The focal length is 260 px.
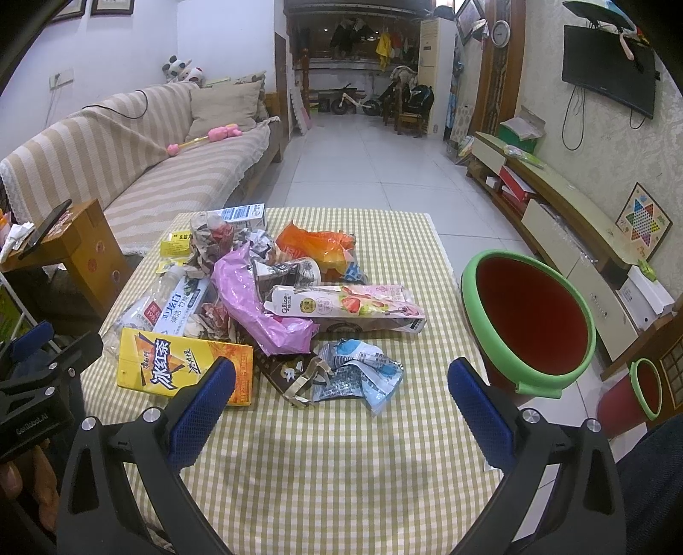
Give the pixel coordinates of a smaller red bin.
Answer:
(645, 389)

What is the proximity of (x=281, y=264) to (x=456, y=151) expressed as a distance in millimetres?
2514

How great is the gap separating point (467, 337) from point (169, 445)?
0.319 metres

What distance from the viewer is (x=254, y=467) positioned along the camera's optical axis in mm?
190

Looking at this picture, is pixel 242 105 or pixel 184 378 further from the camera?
pixel 242 105

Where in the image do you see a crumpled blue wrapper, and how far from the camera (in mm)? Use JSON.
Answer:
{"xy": [363, 376], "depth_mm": 231}

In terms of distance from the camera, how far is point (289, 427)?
0.222m

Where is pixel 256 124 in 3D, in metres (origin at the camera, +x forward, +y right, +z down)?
(1.393, -0.549, -1.054)

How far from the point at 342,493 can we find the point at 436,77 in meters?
3.441

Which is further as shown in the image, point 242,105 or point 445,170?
point 445,170

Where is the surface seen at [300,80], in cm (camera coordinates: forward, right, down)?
(273.3, -56.2, -282.5)

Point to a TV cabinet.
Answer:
(568, 222)

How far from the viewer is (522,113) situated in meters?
1.375

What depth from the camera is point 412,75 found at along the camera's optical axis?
247.0 centimetres

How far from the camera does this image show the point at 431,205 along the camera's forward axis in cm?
145.9

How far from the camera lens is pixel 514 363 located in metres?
0.243

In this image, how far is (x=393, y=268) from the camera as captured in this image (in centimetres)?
38.0

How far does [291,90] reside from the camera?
2.178 metres

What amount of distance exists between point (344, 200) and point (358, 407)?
135.2 cm

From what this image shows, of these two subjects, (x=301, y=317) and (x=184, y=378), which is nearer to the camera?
(x=184, y=378)
